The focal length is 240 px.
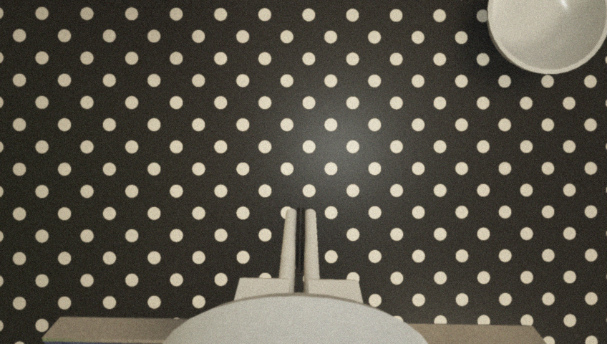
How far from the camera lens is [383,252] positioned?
0.178m

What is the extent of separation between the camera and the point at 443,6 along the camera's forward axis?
0.586 feet

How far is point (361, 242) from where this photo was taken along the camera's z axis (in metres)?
0.178

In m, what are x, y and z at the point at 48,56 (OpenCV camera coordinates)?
(-0.186, -0.084, 0.175)

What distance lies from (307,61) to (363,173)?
0.302ft

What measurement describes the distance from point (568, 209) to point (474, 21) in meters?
0.157

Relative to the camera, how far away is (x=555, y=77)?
180mm

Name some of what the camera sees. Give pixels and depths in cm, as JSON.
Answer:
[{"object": "bowl", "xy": [547, 32], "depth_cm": 17.5}]

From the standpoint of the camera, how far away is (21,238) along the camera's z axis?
6.88 inches

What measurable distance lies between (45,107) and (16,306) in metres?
0.146

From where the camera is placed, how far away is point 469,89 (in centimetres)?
17.9

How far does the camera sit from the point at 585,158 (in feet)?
0.590

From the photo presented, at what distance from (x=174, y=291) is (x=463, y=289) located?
0.213 metres

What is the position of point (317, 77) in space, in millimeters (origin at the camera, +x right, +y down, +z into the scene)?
(10, -69, 177)

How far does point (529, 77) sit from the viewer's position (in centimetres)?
17.9
